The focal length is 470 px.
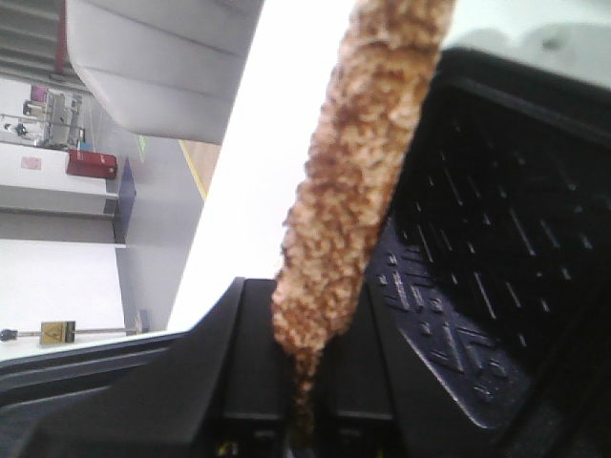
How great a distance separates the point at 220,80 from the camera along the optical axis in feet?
3.96

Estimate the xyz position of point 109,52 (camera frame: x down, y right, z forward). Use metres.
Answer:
(-0.354, -0.448, 1.073)

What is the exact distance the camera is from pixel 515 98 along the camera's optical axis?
16.5cm

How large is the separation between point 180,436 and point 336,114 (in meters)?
0.05

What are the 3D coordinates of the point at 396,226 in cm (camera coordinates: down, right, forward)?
(0.9, 4.1, 21.3)

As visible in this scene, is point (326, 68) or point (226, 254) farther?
point (226, 254)

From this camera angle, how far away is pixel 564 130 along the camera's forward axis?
14.8 centimetres

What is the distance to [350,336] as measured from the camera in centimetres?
9.0

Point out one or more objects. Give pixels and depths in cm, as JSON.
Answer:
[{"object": "plate", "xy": [497, 257], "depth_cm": 16.5}]

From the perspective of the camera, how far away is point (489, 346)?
16.3 centimetres

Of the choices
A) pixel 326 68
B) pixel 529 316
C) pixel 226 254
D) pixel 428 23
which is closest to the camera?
pixel 428 23

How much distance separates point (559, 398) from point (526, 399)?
11 millimetres

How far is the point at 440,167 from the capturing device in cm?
19.5

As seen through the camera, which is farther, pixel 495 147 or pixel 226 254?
pixel 226 254

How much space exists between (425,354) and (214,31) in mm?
1117

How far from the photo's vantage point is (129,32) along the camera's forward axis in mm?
1078

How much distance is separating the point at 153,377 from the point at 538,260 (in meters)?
0.13

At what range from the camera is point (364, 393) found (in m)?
0.07
